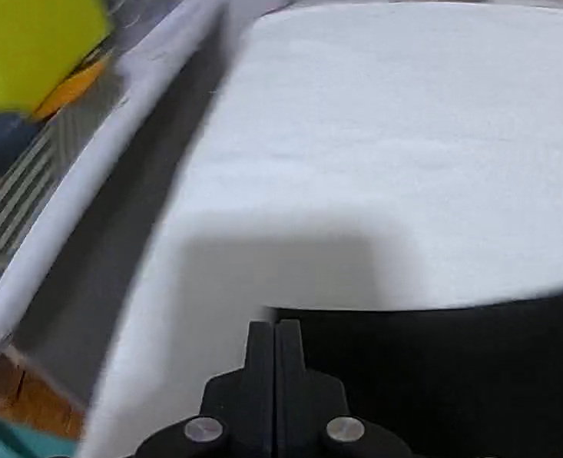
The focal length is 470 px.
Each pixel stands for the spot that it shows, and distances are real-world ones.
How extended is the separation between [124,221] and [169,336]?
0.208 meters

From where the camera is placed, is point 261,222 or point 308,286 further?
point 261,222

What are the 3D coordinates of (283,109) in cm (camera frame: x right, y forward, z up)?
(0.1, 26.4, 6.8)

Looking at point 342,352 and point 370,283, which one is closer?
point 342,352

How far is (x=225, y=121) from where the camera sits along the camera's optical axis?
0.266 meters

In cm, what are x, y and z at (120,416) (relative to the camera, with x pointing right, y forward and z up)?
(-5.5, 14.7, -6.5)

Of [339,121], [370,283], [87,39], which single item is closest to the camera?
[370,283]

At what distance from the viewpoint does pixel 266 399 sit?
0.091 meters

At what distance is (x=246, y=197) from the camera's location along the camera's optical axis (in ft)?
0.705

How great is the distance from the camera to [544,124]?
0.721ft

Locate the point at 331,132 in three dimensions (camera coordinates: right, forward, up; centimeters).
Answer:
(2.6, 24.0, 5.0)

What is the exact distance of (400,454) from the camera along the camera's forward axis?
7.2cm

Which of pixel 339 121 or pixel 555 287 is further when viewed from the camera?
pixel 339 121

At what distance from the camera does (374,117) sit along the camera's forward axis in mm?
244

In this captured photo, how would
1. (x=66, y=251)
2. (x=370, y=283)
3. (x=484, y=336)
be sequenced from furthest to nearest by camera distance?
(x=66, y=251)
(x=370, y=283)
(x=484, y=336)

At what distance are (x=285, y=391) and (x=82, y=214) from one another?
22.7cm

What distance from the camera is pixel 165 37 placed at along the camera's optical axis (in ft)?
1.400

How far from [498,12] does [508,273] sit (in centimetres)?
27.2

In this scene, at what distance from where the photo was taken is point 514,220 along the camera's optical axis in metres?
0.179

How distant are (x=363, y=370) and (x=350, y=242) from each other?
0.059 metres

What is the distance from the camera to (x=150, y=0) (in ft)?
1.453

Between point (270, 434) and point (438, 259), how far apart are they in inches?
4.44

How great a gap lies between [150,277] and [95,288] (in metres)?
0.152
